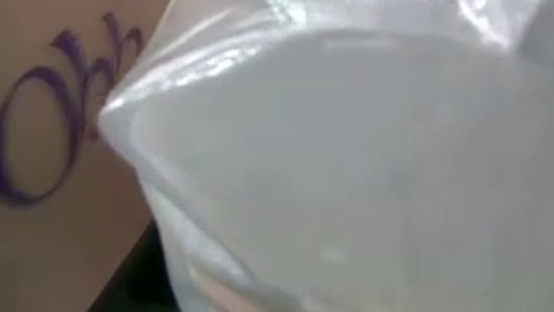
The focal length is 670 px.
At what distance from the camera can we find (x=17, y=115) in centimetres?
10.4

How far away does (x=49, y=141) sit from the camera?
110 millimetres

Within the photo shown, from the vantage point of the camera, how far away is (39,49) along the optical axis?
10.6 cm

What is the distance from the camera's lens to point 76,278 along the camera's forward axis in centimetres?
12.2

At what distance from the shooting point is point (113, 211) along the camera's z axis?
125 mm

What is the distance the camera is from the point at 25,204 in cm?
10.9

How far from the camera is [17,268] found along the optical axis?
11.2 cm

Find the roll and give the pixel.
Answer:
(510, 233)

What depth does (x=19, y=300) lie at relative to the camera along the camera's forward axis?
115 mm
